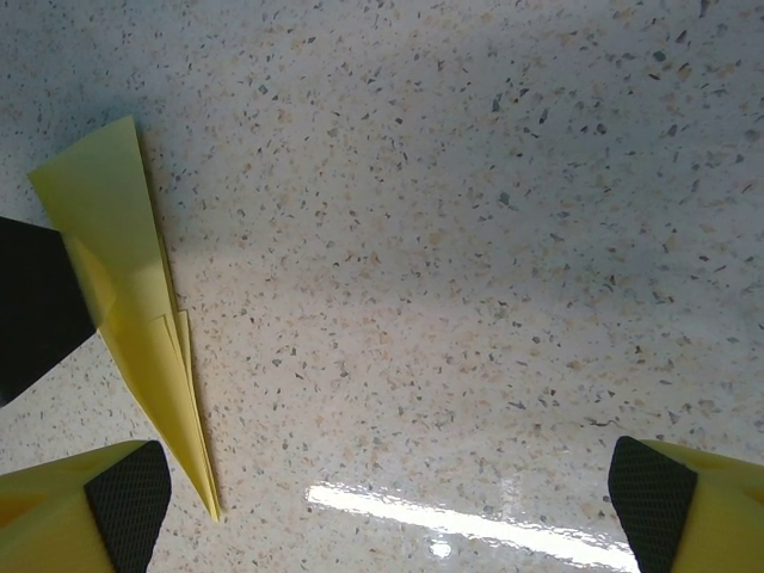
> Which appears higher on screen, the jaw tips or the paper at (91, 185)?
the paper at (91, 185)
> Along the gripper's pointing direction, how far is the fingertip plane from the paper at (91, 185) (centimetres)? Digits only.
16.1
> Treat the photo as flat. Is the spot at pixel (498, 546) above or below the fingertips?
below
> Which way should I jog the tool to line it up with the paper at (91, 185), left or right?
left
